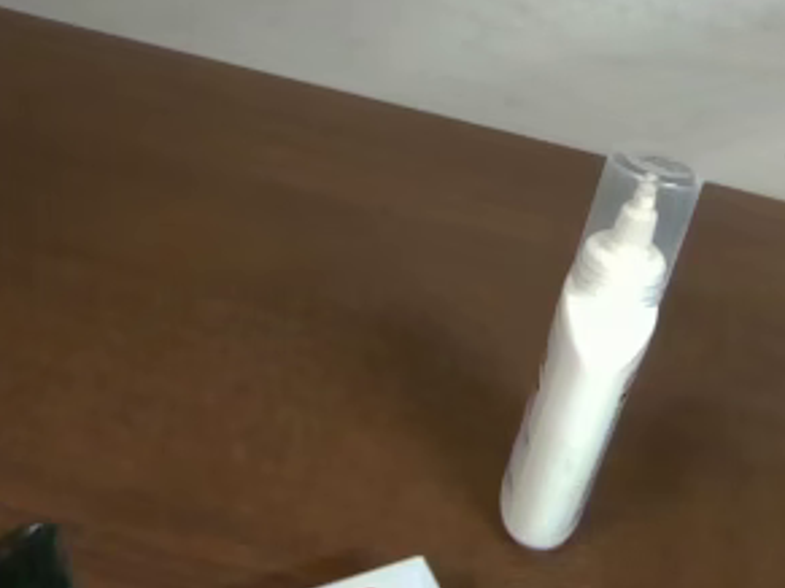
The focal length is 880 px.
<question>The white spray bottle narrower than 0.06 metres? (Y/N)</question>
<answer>Y</answer>
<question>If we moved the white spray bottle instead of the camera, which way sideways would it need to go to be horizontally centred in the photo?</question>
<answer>left</answer>
